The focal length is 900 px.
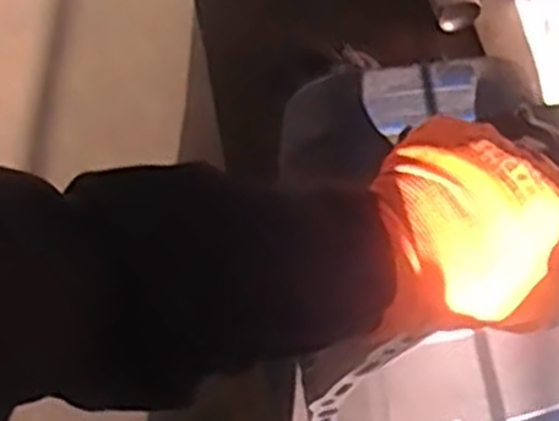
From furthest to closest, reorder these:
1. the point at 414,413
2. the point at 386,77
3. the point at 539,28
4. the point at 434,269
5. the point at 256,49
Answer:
the point at 256,49 > the point at 539,28 > the point at 386,77 > the point at 414,413 > the point at 434,269

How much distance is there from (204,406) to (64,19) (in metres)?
1.018

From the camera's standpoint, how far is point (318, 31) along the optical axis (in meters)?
1.440

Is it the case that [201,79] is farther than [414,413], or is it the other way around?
[201,79]

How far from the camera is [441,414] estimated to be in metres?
0.756

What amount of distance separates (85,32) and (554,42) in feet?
3.436

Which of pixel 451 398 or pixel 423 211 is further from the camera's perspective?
pixel 451 398

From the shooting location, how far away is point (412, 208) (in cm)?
41.4

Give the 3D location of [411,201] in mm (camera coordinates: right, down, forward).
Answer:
(61, -4, 417)

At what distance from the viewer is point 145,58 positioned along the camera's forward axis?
75.34 inches

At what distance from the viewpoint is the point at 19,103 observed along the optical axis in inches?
74.07

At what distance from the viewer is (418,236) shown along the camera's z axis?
405mm

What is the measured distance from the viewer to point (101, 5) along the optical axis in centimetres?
188.9

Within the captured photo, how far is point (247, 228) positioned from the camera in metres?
0.407

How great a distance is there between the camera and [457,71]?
93.7 centimetres

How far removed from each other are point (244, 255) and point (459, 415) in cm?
41.2

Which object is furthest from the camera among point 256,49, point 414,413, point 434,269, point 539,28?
point 256,49

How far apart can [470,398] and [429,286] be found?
15.48 inches

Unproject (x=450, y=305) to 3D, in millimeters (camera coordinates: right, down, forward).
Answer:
(77, 42, 407)

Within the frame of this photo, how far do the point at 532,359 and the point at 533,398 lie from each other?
0.033 metres

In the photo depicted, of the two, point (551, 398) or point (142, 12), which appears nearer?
point (551, 398)

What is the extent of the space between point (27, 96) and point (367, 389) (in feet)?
4.481

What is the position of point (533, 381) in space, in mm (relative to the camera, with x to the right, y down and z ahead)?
(215, 144, 764)
